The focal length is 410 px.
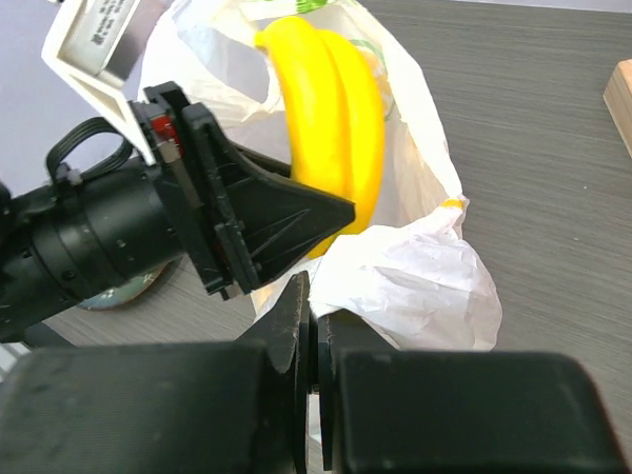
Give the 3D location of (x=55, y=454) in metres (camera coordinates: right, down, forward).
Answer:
(-0.019, 0.016, 0.030)

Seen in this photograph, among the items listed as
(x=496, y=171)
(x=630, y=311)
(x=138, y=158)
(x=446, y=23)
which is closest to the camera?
(x=138, y=158)

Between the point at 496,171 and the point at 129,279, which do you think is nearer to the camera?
the point at 129,279

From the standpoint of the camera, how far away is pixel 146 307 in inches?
22.10

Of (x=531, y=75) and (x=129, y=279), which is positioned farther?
(x=531, y=75)

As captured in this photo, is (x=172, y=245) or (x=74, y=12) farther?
(x=172, y=245)

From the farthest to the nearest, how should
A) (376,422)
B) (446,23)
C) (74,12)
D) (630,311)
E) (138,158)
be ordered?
(446,23) > (630,311) > (138,158) > (74,12) > (376,422)

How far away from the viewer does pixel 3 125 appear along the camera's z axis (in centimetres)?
61.6

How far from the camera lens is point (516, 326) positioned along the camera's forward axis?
41.1 cm

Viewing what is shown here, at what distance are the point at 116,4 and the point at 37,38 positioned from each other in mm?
607

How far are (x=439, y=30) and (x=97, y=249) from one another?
0.59 m

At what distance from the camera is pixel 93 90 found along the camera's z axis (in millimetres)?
155

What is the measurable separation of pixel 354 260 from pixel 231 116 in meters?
0.18

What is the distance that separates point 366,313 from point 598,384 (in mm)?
380

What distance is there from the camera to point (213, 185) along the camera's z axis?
18.7 centimetres

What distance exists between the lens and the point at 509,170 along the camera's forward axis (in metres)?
0.48

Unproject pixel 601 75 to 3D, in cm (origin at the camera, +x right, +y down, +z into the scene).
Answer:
(35.1, -19.8, 49.3)

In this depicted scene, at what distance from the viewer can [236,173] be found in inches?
7.73

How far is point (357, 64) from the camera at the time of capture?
248 millimetres

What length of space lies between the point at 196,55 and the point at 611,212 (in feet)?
1.42

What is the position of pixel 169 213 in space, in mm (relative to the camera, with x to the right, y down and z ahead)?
(-65, -11, 185)

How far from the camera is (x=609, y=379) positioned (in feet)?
1.21

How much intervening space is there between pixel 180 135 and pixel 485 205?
387 millimetres
